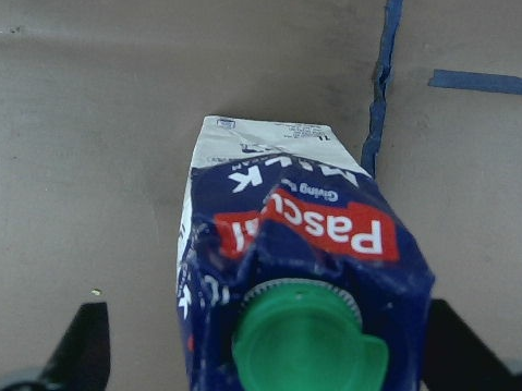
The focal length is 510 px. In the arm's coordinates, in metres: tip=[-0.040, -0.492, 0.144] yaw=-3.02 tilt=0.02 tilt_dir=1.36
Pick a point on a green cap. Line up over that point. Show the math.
Green cap: at (301, 341)
Spot straight below the gripper: (245, 197)
Offset right in the picture: about 0.008 m
Offset up in the picture: about 0.015 m (measured parallel to the ground, though from here the point appears below the landing spot)
Picture right, in the arm's axes = (cos(yaw), sin(yaw)) = (cos(-3.02), sin(-3.02)) = (-0.993, -0.121)
Picture up, in the arm's axes = (-sin(yaw), cos(yaw)) = (0.121, -0.993)
Move = offset right * picture right + offset up * picture up = 0.008 * (-0.993, -0.121) + 0.015 * (0.121, -0.993) = (-0.006, -0.016) m
Goal = tip + move = (-0.040, -0.492) + (-0.006, -0.016) = (-0.046, -0.508) m
Distance to move = sqrt((-0.006)^2 + (-0.016)^2) = 0.017 m
Already lined up (within 0.02 m)? 0.017 < 0.02, so yes
